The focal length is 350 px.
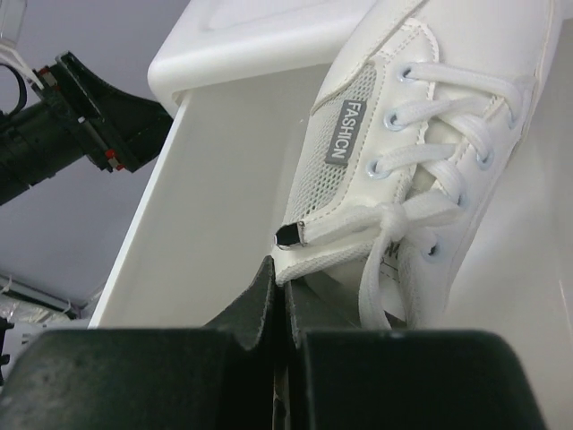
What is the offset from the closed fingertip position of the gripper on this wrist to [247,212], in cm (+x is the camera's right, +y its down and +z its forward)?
(-3.5, -2.4, 19.7)

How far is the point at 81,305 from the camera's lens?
2.735ft

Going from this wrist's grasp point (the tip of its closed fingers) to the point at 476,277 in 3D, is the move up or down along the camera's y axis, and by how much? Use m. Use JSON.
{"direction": "down", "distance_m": 0.031}

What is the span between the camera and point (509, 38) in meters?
0.135

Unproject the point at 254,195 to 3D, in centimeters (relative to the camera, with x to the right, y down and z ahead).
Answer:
(-3.1, -2.1, 36.1)

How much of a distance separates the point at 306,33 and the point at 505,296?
0.810ft

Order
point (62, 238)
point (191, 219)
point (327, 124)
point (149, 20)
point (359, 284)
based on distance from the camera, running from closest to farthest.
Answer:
point (359, 284) < point (327, 124) < point (191, 219) < point (149, 20) < point (62, 238)

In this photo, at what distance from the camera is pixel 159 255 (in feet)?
0.782

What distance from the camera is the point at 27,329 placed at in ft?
1.523

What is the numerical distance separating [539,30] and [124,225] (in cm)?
79.0

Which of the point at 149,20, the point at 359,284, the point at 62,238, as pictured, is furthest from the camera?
the point at 62,238

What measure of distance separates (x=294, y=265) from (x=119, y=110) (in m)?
0.249

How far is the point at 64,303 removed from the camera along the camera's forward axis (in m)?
0.800

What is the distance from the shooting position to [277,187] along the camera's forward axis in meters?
0.406

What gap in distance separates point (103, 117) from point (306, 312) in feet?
0.872

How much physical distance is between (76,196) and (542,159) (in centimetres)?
73.2

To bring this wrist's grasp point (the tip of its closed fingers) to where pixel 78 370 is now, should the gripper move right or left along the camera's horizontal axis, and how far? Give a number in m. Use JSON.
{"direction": "left", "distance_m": 0.017}

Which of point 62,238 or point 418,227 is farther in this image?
point 62,238

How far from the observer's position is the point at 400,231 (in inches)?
4.46

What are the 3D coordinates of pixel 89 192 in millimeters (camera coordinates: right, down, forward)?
(-384, -47, 685)

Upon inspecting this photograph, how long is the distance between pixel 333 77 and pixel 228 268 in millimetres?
205

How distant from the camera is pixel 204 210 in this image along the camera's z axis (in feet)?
0.934

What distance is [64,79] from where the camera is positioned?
27.2cm

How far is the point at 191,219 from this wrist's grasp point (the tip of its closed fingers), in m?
0.140

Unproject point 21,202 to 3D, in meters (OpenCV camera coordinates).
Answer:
(-0.478, -0.025, 0.627)

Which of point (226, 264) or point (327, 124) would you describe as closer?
point (327, 124)

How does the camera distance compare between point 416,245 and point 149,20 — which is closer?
point 416,245
